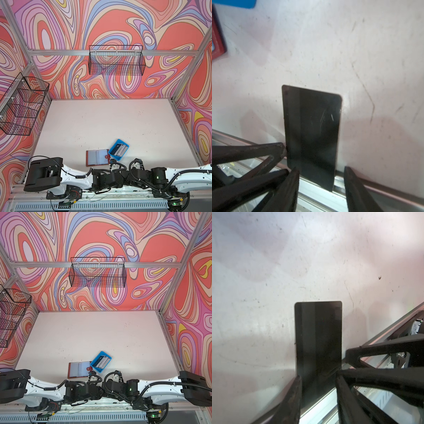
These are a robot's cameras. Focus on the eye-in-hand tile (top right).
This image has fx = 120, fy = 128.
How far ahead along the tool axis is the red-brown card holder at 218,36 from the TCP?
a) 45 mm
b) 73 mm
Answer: b) 73 mm
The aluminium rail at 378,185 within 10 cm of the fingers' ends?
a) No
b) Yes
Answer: b) Yes
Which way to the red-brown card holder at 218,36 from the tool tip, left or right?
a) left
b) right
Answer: a) left
